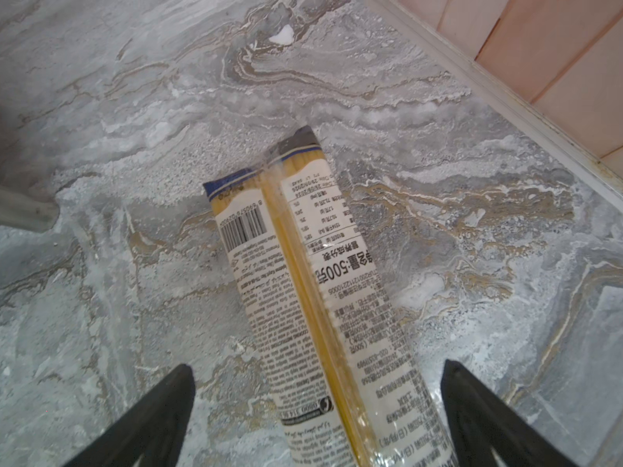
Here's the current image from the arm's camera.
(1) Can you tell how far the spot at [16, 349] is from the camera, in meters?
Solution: It's 0.189 m away.
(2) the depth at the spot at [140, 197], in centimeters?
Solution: The depth is 20.4 cm.
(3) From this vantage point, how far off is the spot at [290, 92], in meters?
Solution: Roughly 0.210 m.
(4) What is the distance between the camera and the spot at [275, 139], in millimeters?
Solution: Maybe 203 mm.
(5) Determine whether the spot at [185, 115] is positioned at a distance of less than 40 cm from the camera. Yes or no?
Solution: yes
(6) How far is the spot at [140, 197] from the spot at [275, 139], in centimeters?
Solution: Just about 11.2 cm.
